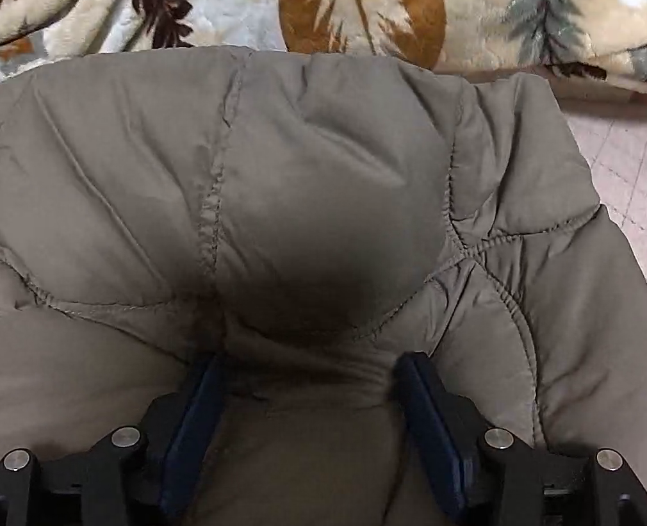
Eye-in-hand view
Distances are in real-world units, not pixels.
direct distance the point at column 106, row 309–the point at column 640, row 188: 0.300 metres
the point at column 475, row 46 depth from viewpoint: 0.196 metres
farther target (the point at column 114, row 9, the point at column 559, row 41): the point at column 114, row 9
the point at column 540, row 66 to the point at column 559, row 41 straight line: 0.026 metres
